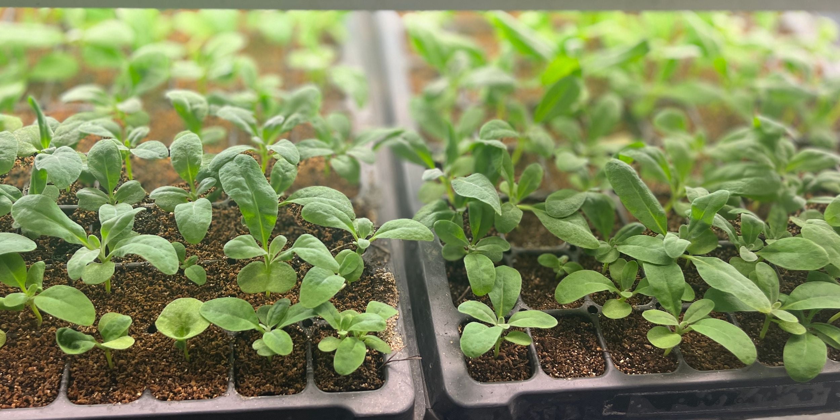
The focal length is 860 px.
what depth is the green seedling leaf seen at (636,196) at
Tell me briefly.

It's 45 cm away.

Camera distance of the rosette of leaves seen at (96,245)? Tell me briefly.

Around 42 cm.

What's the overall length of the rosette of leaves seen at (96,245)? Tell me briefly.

Looks like 8 cm.

